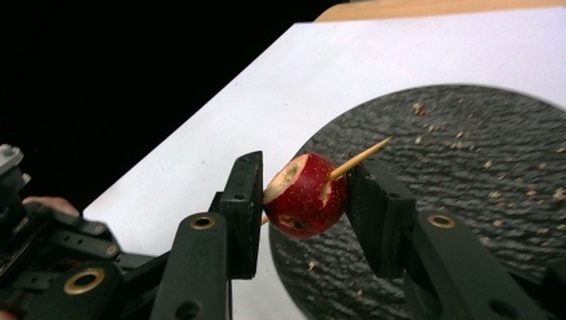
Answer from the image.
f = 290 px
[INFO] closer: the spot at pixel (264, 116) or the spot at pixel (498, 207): The spot at pixel (498, 207)
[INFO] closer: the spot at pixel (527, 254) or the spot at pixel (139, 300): The spot at pixel (139, 300)
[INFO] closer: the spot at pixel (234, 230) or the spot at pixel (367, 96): The spot at pixel (234, 230)
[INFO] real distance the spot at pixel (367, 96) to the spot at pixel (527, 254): 8.1 inches
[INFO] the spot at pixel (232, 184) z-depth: 3.3 inches
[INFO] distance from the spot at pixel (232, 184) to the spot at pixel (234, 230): 0.6 inches
